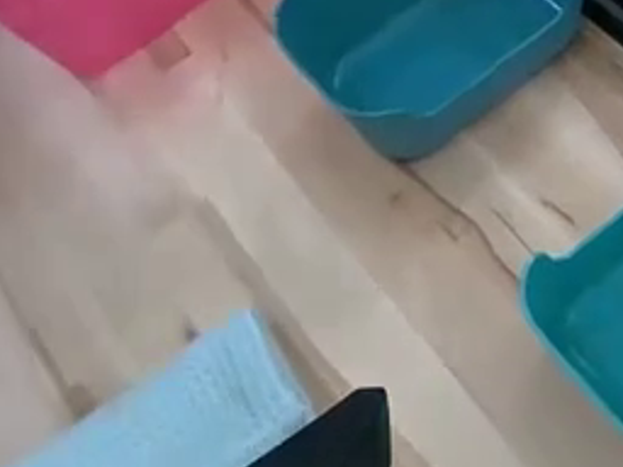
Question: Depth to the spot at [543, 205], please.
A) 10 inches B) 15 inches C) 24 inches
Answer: B)

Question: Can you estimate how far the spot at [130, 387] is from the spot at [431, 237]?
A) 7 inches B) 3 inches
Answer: A)

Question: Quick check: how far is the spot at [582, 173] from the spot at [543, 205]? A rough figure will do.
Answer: 1 inch

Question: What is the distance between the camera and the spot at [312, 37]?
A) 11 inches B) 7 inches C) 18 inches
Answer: C)

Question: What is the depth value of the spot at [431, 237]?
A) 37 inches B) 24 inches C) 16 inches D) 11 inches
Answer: C)

